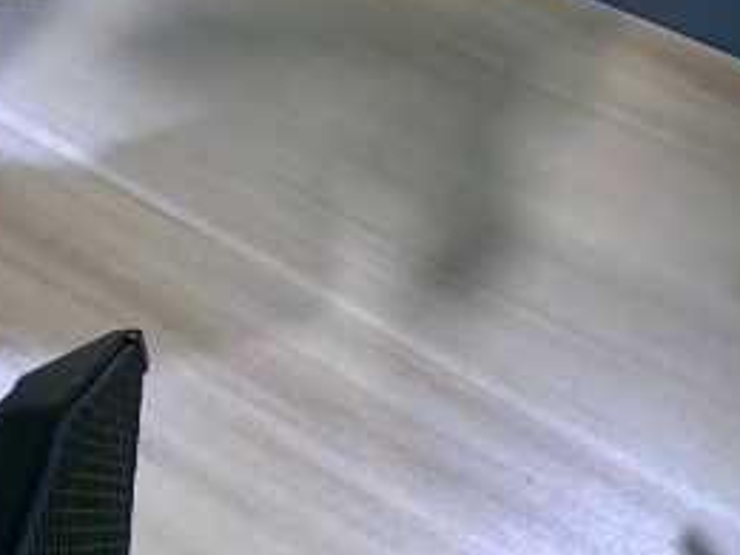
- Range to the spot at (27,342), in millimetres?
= 231
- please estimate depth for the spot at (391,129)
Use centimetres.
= 24.2
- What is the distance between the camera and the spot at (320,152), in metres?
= 0.242
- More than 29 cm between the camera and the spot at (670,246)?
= no
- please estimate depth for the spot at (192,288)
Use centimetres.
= 23.0
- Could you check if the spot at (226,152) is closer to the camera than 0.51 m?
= yes
